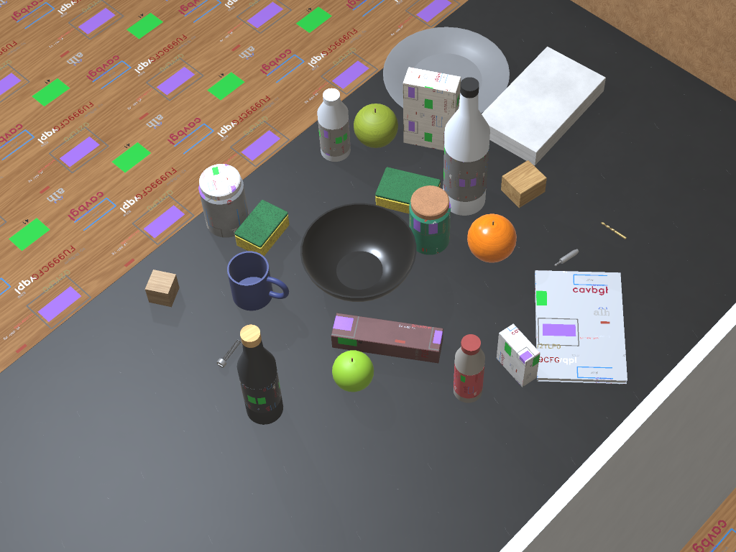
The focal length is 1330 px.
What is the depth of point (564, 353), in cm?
218.0
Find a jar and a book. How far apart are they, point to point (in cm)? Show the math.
Jar: pixel (430, 219), depth ≈ 222.6 cm
Book: pixel (580, 327), depth ≈ 220.8 cm
Difference in the image plane ≈ 30.7 cm
Depth difference = 222.6 − 220.8 = 1.8 cm
Total distance = √(difference in the image plane² + depth difference²) = √(30.7² + 1.8²) = 30.8 cm
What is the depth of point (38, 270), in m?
3.207
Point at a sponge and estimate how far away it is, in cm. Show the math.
Location: (261, 228)
Edges: (245, 249), (278, 207)
Apparent span = √((278 − 245)² + (249 − 207)²) = 53 px
Actual span ≈ 9.4 cm
Depth = focal length × actual span / apparent span = 1330 × 9.4 / 53 = 235.9 cm
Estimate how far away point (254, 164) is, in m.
3.372
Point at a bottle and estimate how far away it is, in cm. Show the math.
Location: (468, 369)
Edges: (454, 367), (484, 369)
Apparent span = √((484 − 454)² + (369 − 367)²) = 30 px
Actual span ≈ 4.6 cm
Depth = focal length × actual span / apparent span = 1330 × 4.6 / 30 = 203.9 cm
